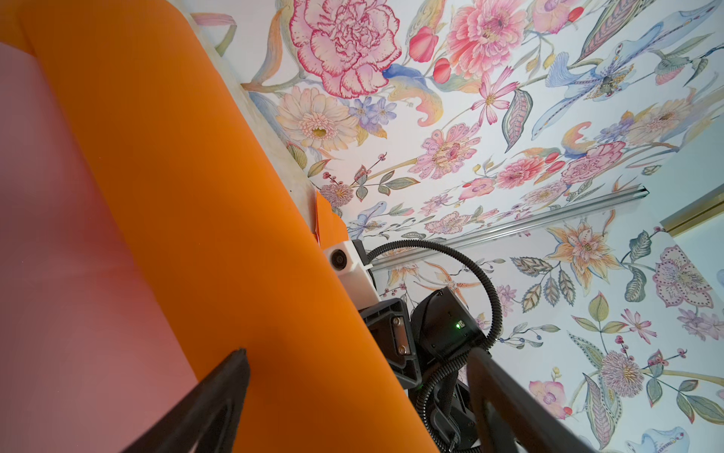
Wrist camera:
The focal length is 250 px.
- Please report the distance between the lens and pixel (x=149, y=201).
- 11.2 centimeters
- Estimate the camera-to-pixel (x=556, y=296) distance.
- 80.3 centimeters
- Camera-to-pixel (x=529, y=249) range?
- 87.9 centimeters
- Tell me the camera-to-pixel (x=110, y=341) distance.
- 12.3 centimeters
